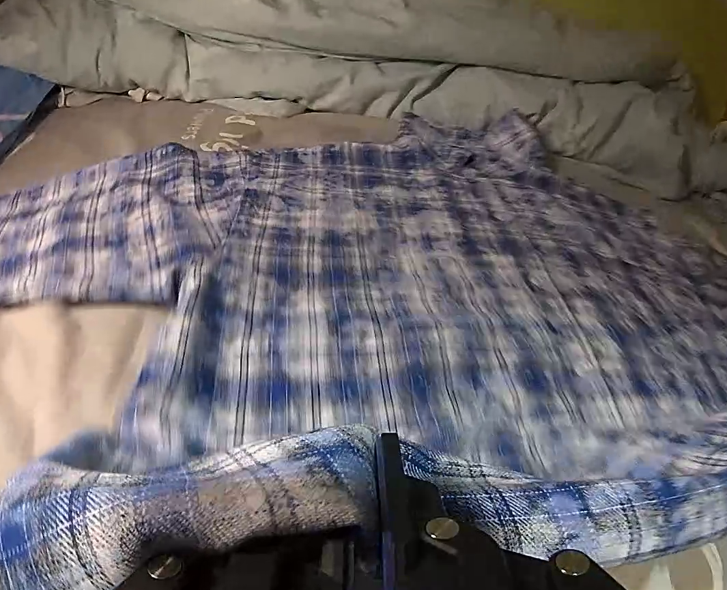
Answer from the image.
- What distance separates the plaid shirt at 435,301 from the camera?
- 31.5 centimetres
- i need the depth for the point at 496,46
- 52.5 centimetres
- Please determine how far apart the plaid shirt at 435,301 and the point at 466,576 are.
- 25.9 centimetres
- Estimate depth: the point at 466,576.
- 6.3 centimetres
